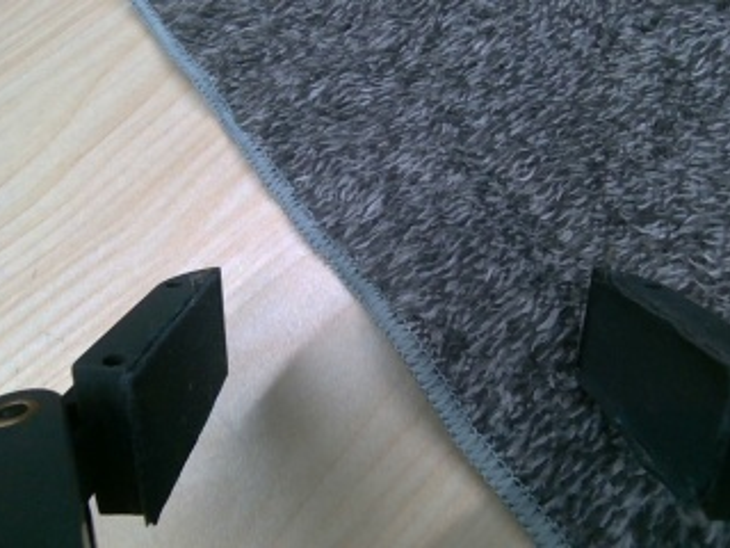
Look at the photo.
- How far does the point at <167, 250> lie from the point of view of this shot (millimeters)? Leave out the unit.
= 135
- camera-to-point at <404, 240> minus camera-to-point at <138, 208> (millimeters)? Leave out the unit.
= -34
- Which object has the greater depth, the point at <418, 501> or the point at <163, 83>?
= point at <163, 83>
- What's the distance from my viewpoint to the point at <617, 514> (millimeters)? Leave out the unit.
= 81
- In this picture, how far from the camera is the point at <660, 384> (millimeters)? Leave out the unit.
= 73
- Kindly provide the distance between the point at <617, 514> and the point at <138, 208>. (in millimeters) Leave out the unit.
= 136
